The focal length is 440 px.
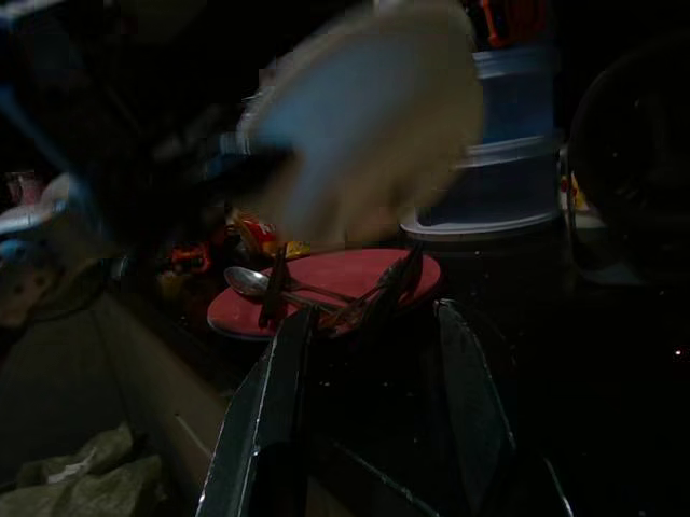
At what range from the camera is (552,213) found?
0.581 m

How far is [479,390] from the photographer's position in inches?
3.00

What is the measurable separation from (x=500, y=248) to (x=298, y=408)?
1.616 feet

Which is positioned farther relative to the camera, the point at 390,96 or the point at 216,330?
the point at 216,330

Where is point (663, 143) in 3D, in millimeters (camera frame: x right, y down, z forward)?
(240, -79, 328)

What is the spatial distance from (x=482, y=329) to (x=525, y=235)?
1.714 ft

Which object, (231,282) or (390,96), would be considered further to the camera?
(231,282)

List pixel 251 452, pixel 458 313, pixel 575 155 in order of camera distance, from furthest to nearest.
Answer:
1. pixel 575 155
2. pixel 458 313
3. pixel 251 452

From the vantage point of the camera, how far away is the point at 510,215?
57.6cm

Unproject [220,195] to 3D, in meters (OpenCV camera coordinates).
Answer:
(-0.065, -0.028, 0.229)

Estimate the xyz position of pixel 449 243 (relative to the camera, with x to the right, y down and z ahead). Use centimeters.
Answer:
(14.3, -0.7, 59.9)

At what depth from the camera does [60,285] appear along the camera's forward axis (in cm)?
28.0

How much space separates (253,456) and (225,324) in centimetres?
34.2

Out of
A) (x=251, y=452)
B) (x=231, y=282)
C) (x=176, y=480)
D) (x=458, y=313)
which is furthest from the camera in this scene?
(x=176, y=480)

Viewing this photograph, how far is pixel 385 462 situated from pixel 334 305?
19.8 cm

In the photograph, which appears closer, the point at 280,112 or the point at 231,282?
the point at 280,112

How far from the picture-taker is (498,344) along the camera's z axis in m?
0.084

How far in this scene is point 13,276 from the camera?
0.266 meters

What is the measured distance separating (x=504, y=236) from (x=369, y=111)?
0.409m

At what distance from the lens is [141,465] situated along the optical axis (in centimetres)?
93.4

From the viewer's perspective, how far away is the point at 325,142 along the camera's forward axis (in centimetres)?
22.5

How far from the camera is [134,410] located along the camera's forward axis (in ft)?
3.462

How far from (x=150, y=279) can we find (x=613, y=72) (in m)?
0.713
